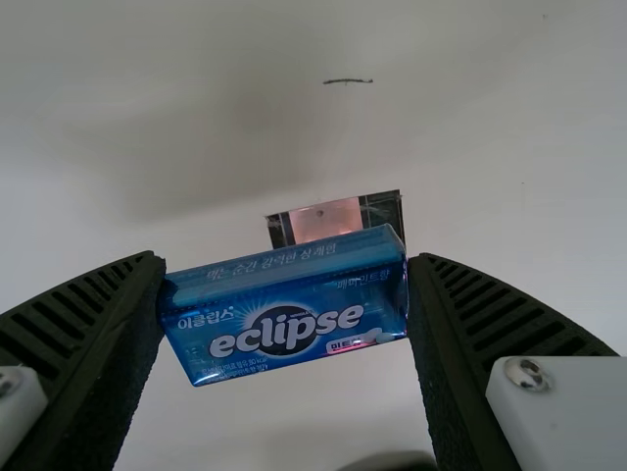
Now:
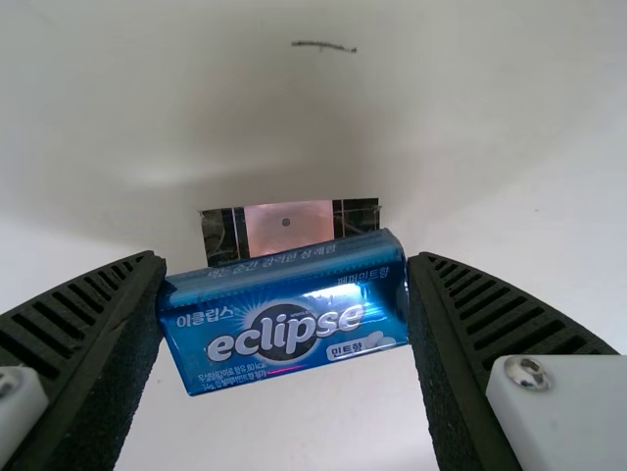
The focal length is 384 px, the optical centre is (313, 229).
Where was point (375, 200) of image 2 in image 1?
[396, 191]
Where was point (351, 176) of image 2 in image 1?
[376, 176]
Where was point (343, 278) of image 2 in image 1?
moved
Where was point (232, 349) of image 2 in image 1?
moved
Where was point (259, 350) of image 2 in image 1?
moved
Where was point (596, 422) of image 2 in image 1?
on the gripper
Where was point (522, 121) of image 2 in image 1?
[505, 117]
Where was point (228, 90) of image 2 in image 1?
[278, 123]
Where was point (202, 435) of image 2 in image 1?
[277, 389]
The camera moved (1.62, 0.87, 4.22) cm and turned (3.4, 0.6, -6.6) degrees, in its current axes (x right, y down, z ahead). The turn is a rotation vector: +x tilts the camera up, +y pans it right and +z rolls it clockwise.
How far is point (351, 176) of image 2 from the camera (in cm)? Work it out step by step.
In image 1: (376, 176)
Lens distortion: small
Corrected for the turn = (376, 176) rotated by (-3.4, -0.6, 6.6) degrees = (376, 206)
Parallax in y = 206 - 176 = 30 px
Pixels from centre = 206 - 229 = -23 px
Depth = (focal length * move down - pixels from centre * move ahead) / parallax = (384 * 0.87 - (-23) * 4.22) / 30 = (334.08 - (-97.06)) / 30 = 431.14 / 30 = 14.4 cm
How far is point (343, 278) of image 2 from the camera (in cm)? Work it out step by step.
In image 1: it moved, so can't triangulate
Depth by eye ≈ 11.4 cm
